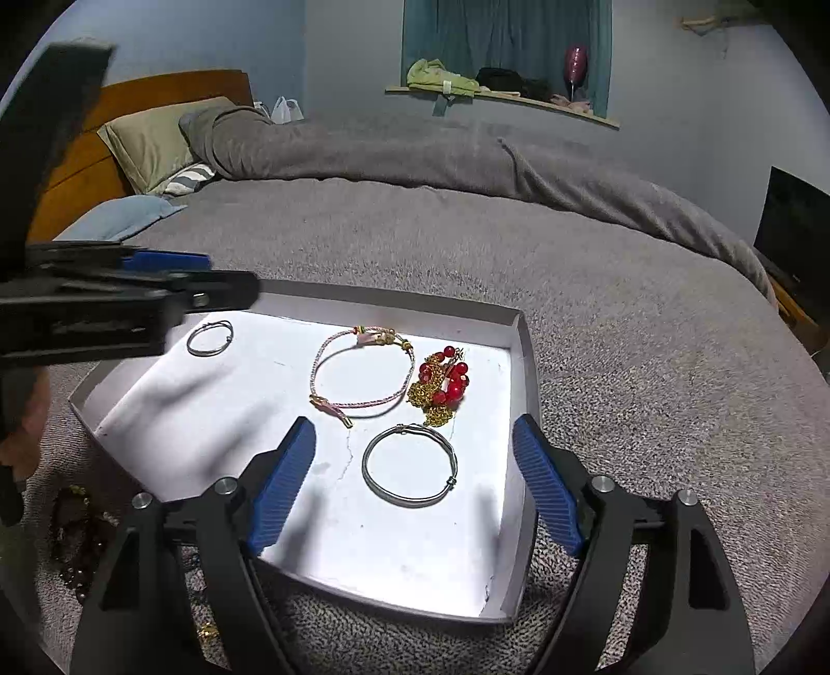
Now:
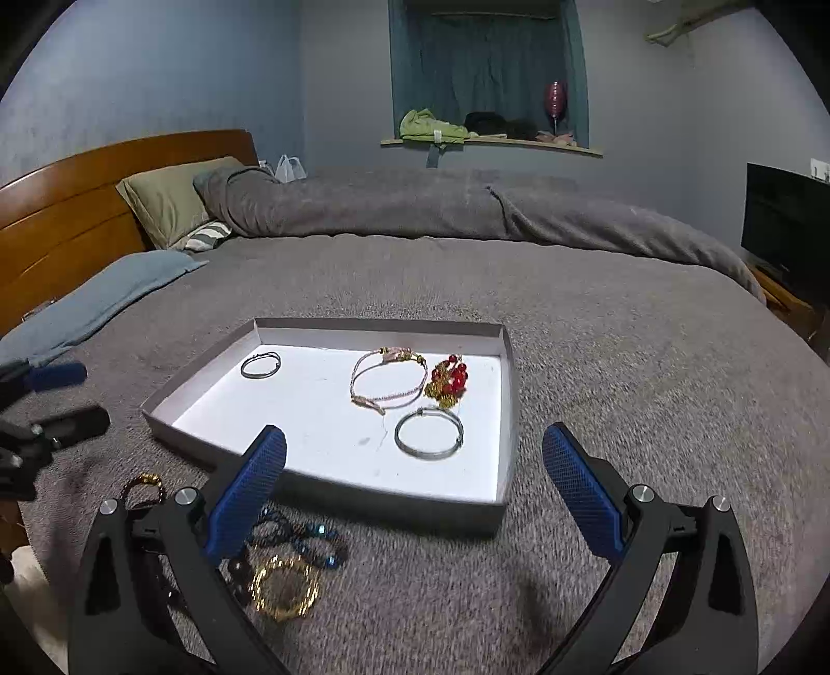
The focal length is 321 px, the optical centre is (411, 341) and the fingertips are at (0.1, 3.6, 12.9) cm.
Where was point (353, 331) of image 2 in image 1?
[326, 300]
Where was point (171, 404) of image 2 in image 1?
[105, 392]
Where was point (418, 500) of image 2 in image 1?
[385, 608]
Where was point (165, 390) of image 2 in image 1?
[99, 374]
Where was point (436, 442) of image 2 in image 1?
[418, 480]
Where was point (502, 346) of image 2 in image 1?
[515, 338]
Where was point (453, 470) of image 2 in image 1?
[440, 525]
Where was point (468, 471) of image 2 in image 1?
[460, 526]
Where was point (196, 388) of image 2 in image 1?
[133, 369]
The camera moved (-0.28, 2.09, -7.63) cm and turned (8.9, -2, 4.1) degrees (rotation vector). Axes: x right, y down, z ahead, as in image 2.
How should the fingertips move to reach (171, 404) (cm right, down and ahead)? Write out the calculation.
Same point in image 1: (105, 392)
Lens distortion: too large to triangulate
Depth by eye ~ 23.5 cm
Right of the camera ~ -22.5 cm
Down from the camera ~ 6.0 cm
Offset = (right, down, depth) - fingertips = (-22.5, 6.0, 23.5) - (0.1, 3.6, 12.9) = (-22.6, 2.4, 10.6) cm
Would closing now pinch that exact spot? no
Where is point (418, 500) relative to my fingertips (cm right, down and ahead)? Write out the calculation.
Same point in image 1: (385, 608)
Lens distortion: too large to triangulate
Depth by eye ~ 13.8 cm
Right of the camera ~ 0.4 cm
Down from the camera ~ 7.5 cm
Offset = (right, down, depth) - fingertips = (0.4, 7.5, 13.8) - (0.1, 3.6, 12.9) = (0.3, 3.9, 0.9) cm
Would closing now pinch that exact spot? no
